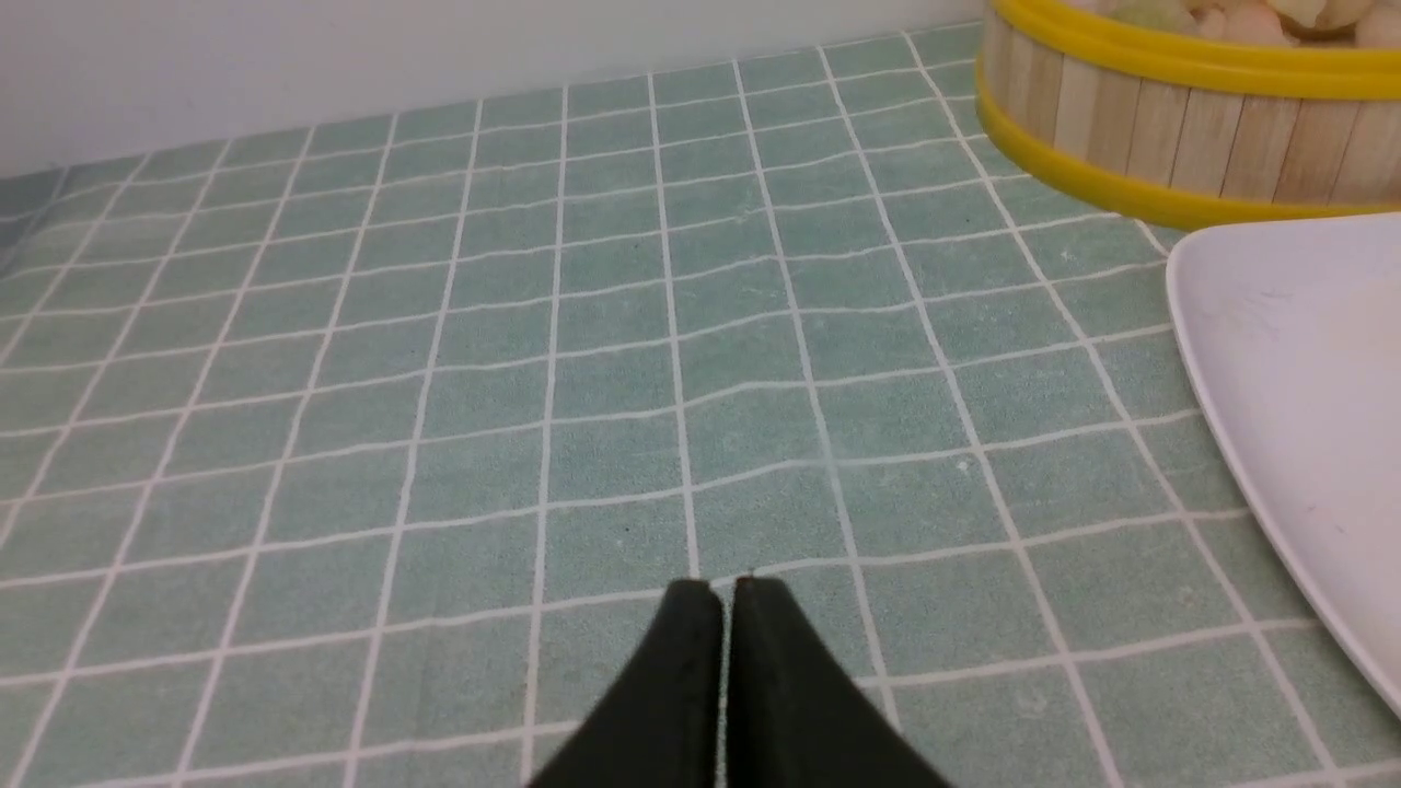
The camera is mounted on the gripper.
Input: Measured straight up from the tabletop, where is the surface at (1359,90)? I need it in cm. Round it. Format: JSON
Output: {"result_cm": 6}
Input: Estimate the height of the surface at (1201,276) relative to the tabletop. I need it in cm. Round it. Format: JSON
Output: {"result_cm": 2}
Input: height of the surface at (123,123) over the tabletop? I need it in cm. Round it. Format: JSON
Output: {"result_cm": 2}
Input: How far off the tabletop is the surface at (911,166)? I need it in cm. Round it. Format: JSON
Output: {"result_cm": 0}
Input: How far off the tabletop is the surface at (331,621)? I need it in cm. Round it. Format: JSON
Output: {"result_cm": 0}
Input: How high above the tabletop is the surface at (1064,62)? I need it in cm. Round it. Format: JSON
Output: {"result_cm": 5}
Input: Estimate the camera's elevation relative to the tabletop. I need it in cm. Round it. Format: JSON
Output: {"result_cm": 23}
